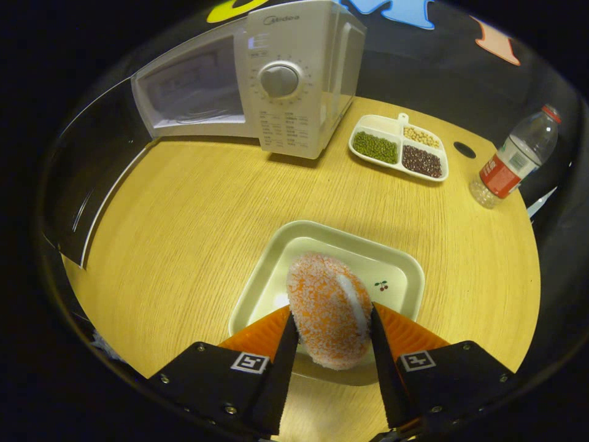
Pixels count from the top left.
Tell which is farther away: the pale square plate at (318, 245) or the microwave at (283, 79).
The pale square plate, I'd say.

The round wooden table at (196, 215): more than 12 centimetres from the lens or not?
yep

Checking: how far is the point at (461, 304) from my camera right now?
Estimated at 14.0 centimetres.

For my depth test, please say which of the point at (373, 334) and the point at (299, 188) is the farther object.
Probably the point at (299, 188).

